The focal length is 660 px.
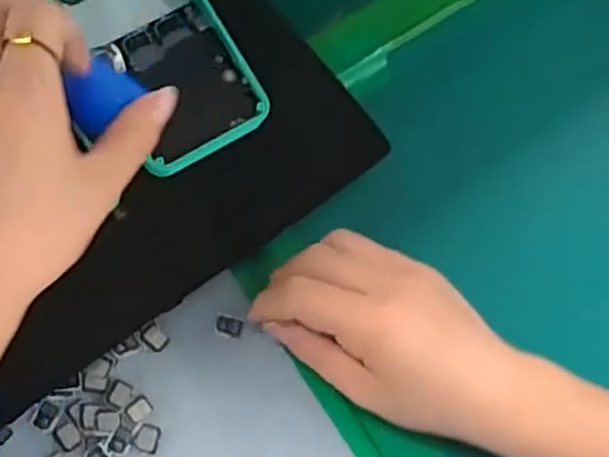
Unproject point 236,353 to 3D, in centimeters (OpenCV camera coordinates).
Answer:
(-3.6, 6.7, 34.8)

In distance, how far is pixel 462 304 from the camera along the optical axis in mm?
335

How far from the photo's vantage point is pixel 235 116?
1.152ft

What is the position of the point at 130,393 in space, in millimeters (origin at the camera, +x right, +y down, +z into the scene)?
(-91, 87, 330)

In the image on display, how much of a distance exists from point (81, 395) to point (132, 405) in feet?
0.09

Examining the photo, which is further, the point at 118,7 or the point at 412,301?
the point at 118,7

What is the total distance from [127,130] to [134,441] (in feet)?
0.52

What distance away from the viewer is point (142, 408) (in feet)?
1.08

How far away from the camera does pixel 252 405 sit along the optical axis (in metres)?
0.34

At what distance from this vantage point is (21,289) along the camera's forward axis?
9.92 inches

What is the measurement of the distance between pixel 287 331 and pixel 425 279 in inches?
2.75

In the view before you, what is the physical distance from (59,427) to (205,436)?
0.249 ft

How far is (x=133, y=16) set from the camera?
36.1 cm

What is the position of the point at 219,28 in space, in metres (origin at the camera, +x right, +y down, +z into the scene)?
(-0.046, -0.106, 0.360)

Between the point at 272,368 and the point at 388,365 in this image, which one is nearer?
the point at 388,365

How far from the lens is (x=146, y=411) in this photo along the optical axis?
329 millimetres

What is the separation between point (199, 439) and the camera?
13.02 inches

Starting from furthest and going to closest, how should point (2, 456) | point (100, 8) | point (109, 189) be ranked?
point (100, 8) → point (2, 456) → point (109, 189)

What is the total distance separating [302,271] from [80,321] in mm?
129

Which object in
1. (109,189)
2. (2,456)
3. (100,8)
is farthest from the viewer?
(100,8)

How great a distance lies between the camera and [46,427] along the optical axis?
317mm

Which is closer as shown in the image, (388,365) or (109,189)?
(109,189)

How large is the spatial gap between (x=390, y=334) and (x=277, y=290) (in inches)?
2.26
